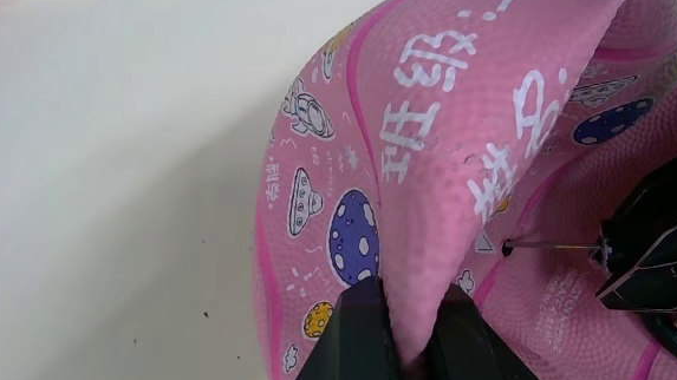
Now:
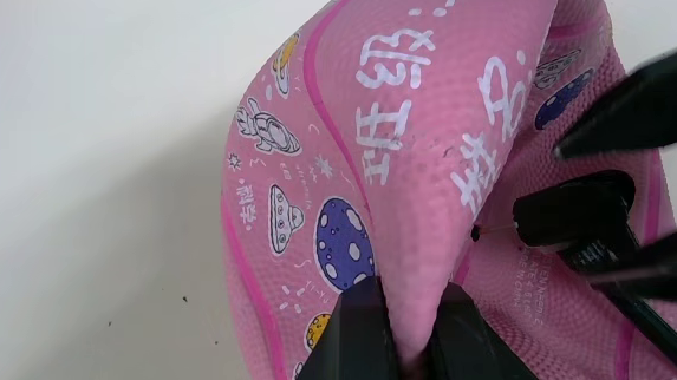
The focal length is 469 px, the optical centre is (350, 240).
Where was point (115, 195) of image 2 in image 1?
[138, 204]
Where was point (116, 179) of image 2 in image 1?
[139, 189]
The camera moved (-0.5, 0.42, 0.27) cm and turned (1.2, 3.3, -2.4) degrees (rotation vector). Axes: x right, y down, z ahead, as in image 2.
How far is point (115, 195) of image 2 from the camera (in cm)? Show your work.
Same point in image 1: (138, 204)
Lens distortion: small
With the camera's turn undone = (138, 204) rotated by (-1.2, -3.3, 2.4) degrees = (107, 203)
Shift in x = 107 - 115 = -8 px, too small to triangulate
Depth ≈ 24.1 cm
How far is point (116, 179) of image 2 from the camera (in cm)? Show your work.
Same point in image 1: (139, 189)
Lens distortion: small
With the camera's turn undone = (139, 189) rotated by (-1.2, -3.3, 2.4) degrees = (108, 188)
Shift in y = 188 - 179 = 9 px, too small to triangulate
Depth ≈ 24.5 cm
